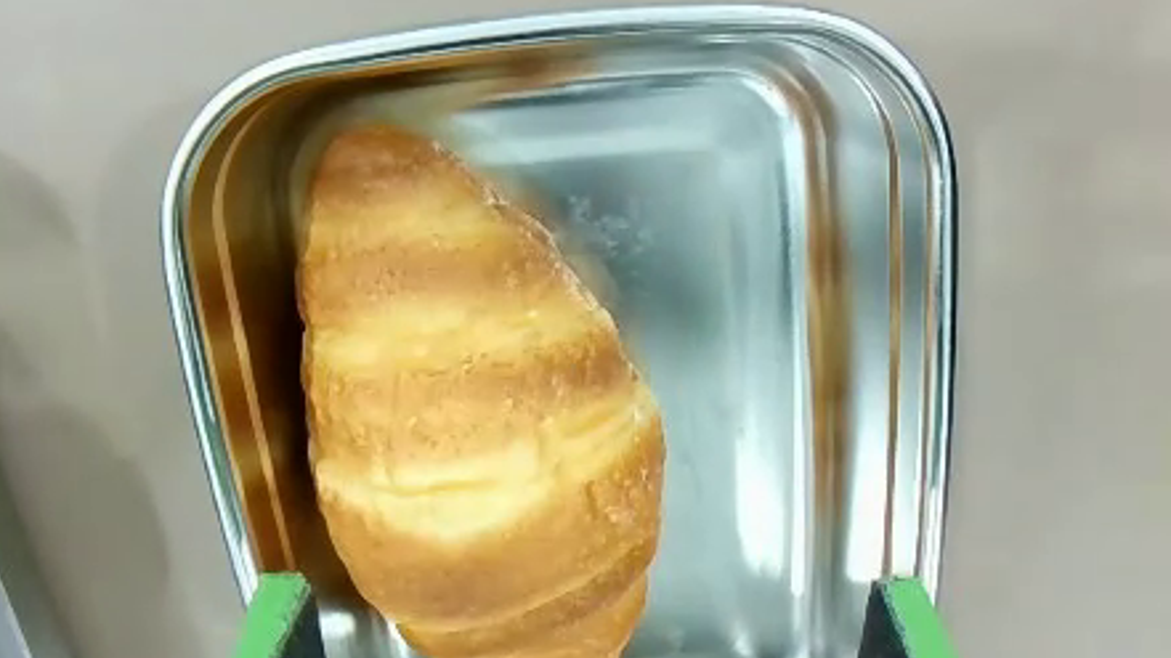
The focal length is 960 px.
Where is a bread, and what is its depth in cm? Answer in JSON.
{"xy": [476, 428], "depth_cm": 16.4}
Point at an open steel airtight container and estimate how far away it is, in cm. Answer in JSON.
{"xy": [912, 229], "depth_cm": 15.6}
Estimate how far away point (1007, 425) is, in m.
0.221
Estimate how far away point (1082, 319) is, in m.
0.214
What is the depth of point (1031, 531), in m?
0.231
